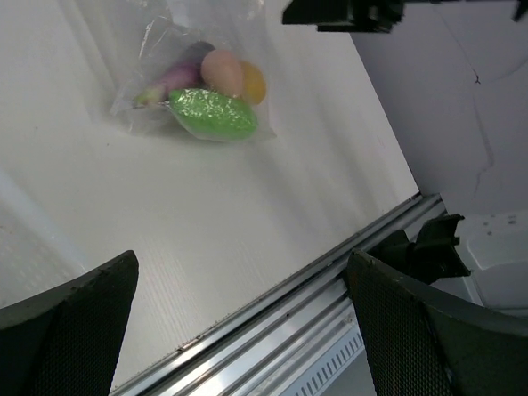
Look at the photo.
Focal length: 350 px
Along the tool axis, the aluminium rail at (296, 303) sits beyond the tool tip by one hundred twenty-nine millimetres.
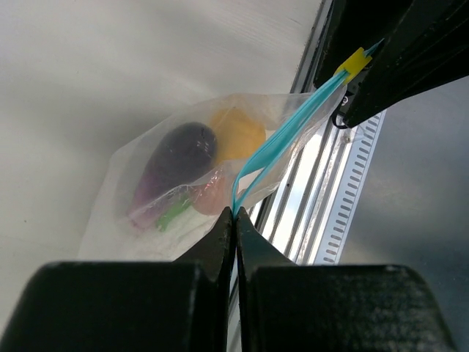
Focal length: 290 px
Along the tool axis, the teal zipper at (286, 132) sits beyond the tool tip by thirty millimetres.
